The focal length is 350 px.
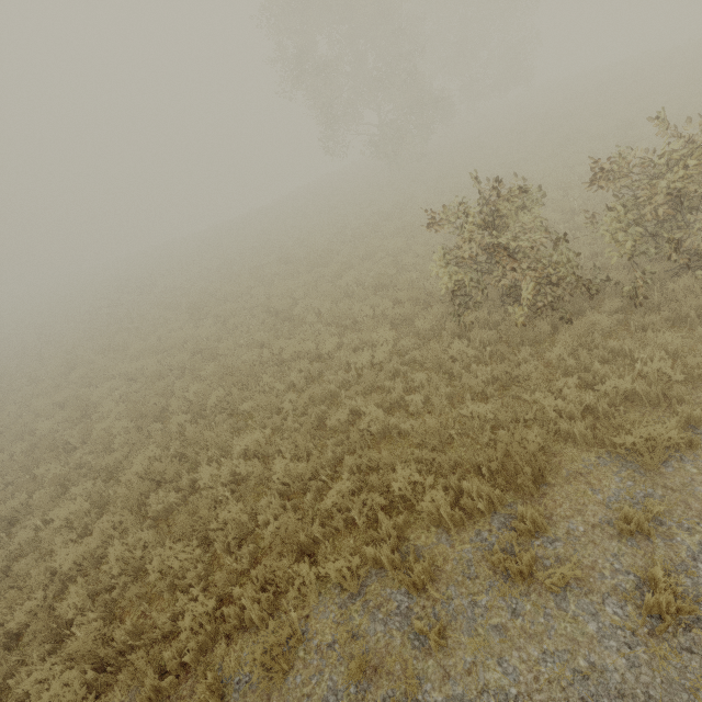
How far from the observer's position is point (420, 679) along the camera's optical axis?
3461 millimetres

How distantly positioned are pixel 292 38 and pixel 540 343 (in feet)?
94.6

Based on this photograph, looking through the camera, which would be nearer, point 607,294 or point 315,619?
point 315,619

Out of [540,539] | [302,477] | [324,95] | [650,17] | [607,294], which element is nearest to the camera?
[540,539]

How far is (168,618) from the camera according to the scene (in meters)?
4.88

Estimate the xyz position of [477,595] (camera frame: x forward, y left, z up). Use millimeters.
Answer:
(3854, -1391, -2679)

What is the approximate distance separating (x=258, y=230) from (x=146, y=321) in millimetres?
13669

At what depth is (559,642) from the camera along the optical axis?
10.9ft

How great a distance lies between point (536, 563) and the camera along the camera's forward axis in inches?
153

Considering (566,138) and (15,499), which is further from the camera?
(566,138)

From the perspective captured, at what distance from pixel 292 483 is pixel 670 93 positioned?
83.5 feet

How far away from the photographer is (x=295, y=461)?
20.6ft

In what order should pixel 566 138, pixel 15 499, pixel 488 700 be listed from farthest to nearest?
pixel 566 138, pixel 15 499, pixel 488 700

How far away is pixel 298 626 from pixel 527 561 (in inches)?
110

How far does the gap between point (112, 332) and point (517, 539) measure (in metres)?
18.5

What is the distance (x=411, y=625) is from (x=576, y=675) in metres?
1.52

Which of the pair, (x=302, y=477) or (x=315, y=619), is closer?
(x=315, y=619)

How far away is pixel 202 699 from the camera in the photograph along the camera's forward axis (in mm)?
3840

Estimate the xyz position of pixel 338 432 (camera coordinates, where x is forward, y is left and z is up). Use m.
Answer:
(6.93, 0.25, -1.61)

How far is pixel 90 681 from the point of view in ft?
14.8

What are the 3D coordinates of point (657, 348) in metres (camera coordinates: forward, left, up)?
(5.41, -4.72, 0.04)

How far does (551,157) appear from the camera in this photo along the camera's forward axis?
1537cm
